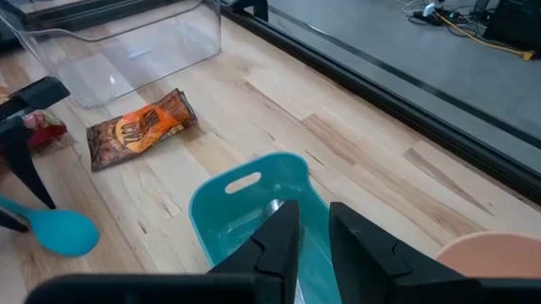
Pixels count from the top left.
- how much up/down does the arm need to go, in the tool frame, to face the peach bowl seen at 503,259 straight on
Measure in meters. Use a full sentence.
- The TCP, moving up or down in the tool frame to center on the peach bowl seen at 503,259, needs to go 0.078 m down.
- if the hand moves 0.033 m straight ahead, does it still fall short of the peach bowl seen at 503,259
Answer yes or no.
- yes
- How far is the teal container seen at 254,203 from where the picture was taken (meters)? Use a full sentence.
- The camera depth at the teal container seen at 254,203 is 0.284 m.
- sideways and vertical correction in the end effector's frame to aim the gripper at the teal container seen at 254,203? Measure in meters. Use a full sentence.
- In the gripper's own frame, pointing the fingers straight at the teal container seen at 254,203 calls for a shift of 0.041 m left and 0.081 m down.
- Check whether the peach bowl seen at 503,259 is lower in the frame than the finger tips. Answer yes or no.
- Yes.
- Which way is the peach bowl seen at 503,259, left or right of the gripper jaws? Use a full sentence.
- Horizontally, the peach bowl seen at 503,259 is offset from the gripper to the right.
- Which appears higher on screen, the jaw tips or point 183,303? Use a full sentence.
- The jaw tips are higher in the shot.
